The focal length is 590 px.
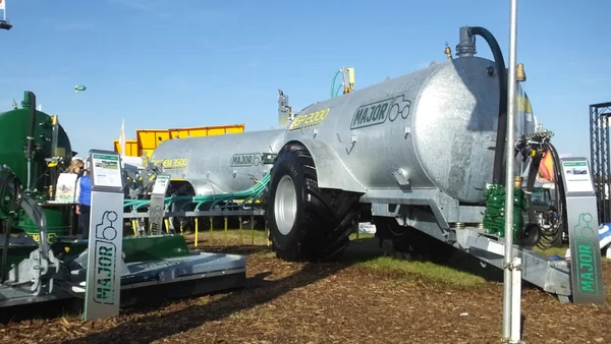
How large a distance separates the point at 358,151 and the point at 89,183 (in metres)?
3.71

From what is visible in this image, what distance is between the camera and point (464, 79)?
20.1 ft

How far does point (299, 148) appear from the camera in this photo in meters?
7.86

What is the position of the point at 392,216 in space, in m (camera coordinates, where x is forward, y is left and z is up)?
(6.84, -1.01, -0.51)

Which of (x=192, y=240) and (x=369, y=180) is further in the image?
(x=192, y=240)

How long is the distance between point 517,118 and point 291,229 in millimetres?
3051

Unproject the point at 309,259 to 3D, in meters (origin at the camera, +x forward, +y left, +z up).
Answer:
(7.57, -0.05, -1.11)

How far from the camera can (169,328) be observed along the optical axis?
176 inches

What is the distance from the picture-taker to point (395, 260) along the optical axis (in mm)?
8078

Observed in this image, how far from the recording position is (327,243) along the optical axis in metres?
7.33

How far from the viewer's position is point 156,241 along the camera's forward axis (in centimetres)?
618

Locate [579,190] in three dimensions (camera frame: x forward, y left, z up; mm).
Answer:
(5383, -2499, -172)

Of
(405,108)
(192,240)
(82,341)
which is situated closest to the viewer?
(82,341)

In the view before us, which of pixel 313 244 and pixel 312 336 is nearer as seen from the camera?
pixel 312 336

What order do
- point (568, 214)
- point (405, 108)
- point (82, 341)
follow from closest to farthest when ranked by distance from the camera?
point (82, 341) < point (568, 214) < point (405, 108)

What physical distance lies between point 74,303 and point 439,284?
364 centimetres

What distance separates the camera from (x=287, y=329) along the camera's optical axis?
14.8ft

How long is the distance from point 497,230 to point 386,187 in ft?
5.14

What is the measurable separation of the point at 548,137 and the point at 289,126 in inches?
186

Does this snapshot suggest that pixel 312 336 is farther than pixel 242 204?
No

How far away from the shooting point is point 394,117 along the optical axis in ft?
21.4

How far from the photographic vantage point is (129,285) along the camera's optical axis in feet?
16.5

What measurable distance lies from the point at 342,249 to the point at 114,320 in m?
3.44
